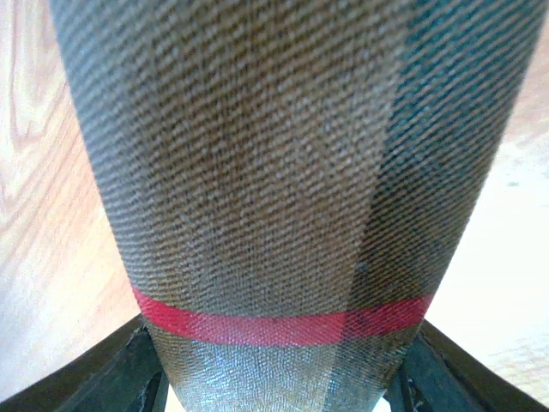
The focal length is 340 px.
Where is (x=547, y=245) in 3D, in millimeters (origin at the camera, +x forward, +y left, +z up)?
(125, -103, -16)

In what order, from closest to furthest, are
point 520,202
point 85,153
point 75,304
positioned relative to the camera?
1. point 520,202
2. point 85,153
3. point 75,304

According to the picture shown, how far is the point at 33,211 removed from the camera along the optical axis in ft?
0.74

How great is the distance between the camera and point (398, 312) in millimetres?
65

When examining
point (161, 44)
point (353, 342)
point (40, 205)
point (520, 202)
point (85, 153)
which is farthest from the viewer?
point (40, 205)

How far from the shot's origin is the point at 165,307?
2.55 inches

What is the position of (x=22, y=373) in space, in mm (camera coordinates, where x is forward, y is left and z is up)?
(388, 293, -198)

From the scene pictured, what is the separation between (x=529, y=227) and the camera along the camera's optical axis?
0.12 metres

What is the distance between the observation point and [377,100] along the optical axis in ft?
0.15

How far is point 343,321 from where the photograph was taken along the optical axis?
0.06 m

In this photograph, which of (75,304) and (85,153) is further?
(75,304)

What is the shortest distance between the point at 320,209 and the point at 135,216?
1.19 inches

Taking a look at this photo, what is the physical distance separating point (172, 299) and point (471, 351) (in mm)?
159

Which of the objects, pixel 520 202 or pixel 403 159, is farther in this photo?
pixel 520 202

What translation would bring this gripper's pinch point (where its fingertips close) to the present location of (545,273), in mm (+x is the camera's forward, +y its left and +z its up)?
(35, -105, 5)

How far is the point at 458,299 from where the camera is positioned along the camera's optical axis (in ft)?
0.49

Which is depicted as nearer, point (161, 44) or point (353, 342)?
point (161, 44)

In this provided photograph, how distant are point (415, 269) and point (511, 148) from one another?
8.4cm

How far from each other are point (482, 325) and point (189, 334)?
14.3 centimetres

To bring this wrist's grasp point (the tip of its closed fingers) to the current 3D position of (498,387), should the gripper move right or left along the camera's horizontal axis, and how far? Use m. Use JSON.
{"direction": "right", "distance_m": 0.036}

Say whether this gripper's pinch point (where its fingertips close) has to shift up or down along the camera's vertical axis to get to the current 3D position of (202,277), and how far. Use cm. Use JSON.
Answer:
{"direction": "up", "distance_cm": 2.0}

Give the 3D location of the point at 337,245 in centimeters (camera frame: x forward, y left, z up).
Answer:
(5.5, -1.0, -0.7)

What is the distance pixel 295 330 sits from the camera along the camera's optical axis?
0.06 meters

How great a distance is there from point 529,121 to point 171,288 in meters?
0.12

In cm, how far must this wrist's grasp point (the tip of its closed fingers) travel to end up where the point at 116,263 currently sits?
16.6

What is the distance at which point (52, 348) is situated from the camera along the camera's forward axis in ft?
1.07
